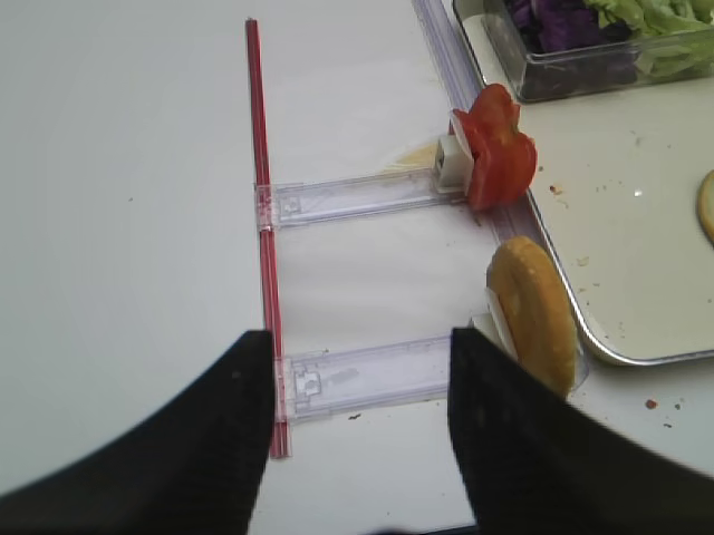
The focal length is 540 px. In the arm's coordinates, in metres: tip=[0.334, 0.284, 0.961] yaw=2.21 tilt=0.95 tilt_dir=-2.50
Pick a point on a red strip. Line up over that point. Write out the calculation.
Red strip: at (269, 264)
Going straight down, the gripper lands at: (358, 502)
Gap right in the image: about -0.061 m
Gap up in the image: about 0.150 m
Image right, in the arm's axes = (cos(yaw), sin(yaw)) = (cos(2.21), sin(2.21)) = (-0.597, 0.803)
Image up, in the arm's axes = (-sin(yaw), cos(yaw)) = (-0.803, -0.597)
Move = gap right * image right + gap up * image up = -0.061 * (-0.597, 0.803) + 0.150 * (-0.803, -0.597) = (-0.084, -0.139) m
New position = tip + move = (0.334, 0.284) + (-0.084, -0.139) = (0.250, 0.145) m
Length of the move = sqrt((-0.084)^2 + (-0.139)^2) = 0.162 m
Lined up before moving (within 0.02 m)? 0.162 >= 0.02, so no
